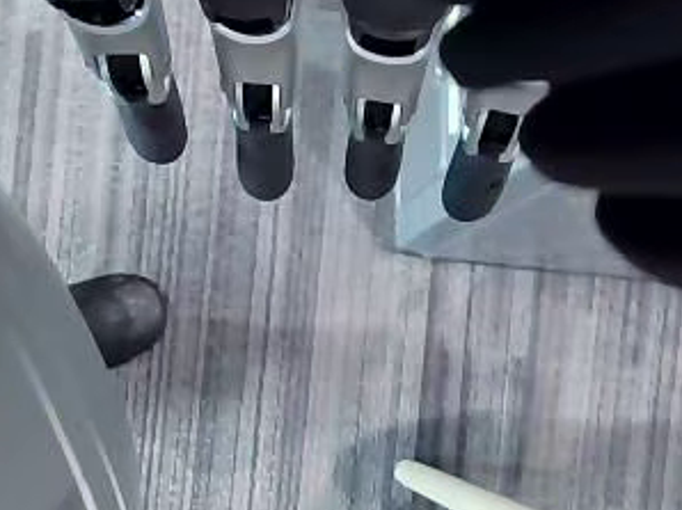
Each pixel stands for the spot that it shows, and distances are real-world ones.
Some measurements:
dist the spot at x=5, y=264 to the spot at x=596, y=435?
Best guess: 58.6cm.
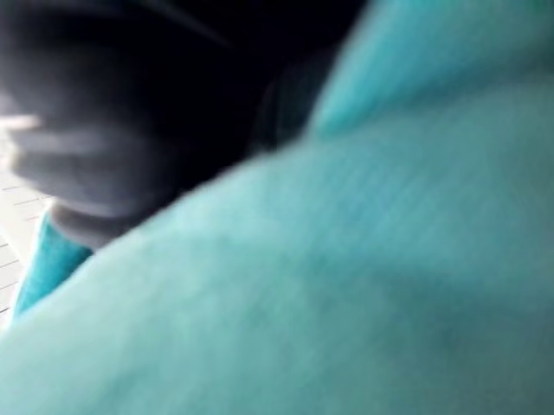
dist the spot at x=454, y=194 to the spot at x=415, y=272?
Best guess: 1.2cm.
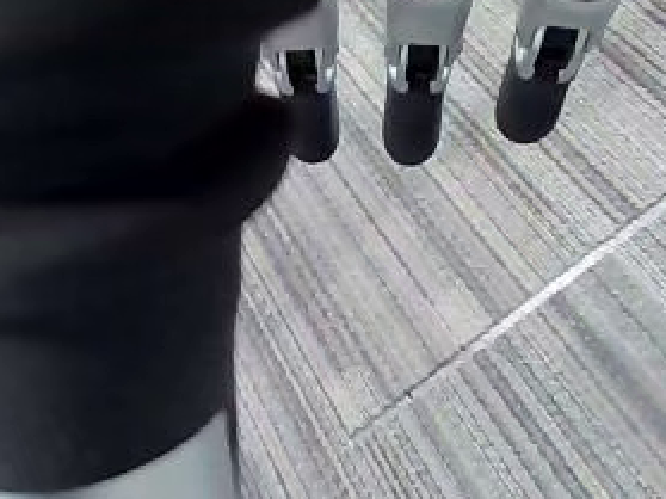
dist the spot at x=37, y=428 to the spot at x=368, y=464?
Best guess: 56.2cm.
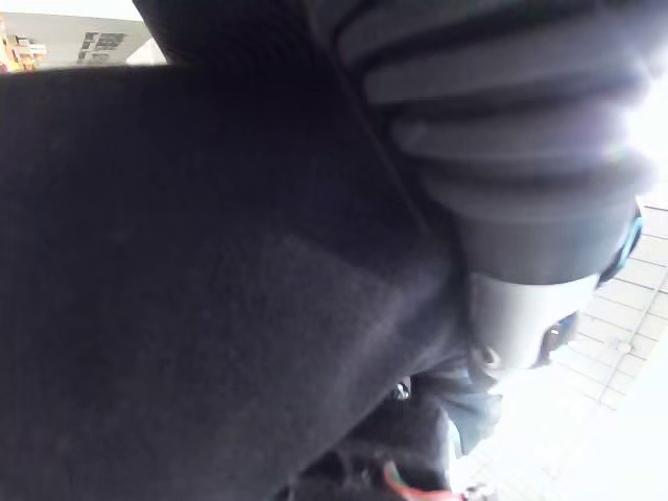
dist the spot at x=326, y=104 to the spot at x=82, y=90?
Best guess: 4.7cm.
